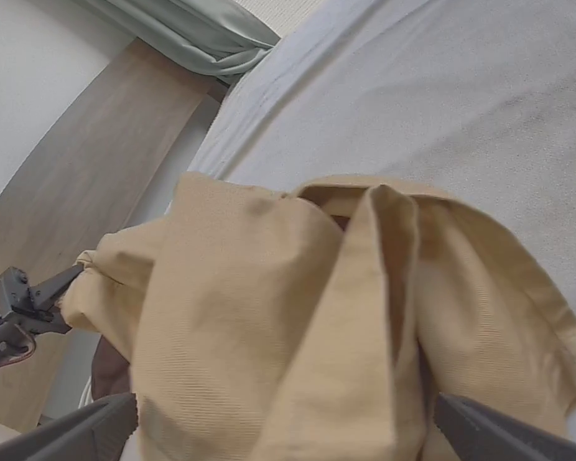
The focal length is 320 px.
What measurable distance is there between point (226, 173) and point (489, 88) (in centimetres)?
51.9

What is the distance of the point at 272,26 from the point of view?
47.28 inches

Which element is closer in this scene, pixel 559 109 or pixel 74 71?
pixel 559 109

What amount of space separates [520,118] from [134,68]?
1.350 meters

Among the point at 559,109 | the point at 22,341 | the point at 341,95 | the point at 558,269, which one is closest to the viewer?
the point at 558,269

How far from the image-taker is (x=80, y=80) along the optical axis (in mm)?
1048

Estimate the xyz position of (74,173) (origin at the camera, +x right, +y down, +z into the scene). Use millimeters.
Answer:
(-684, -187, 913)

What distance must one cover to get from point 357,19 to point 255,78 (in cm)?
60.5

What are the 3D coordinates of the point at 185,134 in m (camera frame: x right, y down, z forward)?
(-0.426, -0.403, 1.282)

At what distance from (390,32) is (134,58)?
1148mm

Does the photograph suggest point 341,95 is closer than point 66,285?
No

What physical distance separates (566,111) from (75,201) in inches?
43.93

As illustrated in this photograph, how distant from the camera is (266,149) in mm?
541

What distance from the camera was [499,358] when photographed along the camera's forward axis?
98 mm

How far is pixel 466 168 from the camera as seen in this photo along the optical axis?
19.9 centimetres

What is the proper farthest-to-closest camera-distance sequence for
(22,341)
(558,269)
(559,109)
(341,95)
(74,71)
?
(74,71) → (341,95) → (22,341) → (559,109) → (558,269)

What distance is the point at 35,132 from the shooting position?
0.911 meters

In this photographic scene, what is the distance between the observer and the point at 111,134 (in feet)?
3.345

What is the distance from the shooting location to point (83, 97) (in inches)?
38.73

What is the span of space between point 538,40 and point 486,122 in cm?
9.0

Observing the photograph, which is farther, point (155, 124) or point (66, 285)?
point (155, 124)

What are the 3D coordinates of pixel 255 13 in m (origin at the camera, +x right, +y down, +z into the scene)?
(-0.129, -0.882, 1.166)

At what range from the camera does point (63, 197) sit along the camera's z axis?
872mm
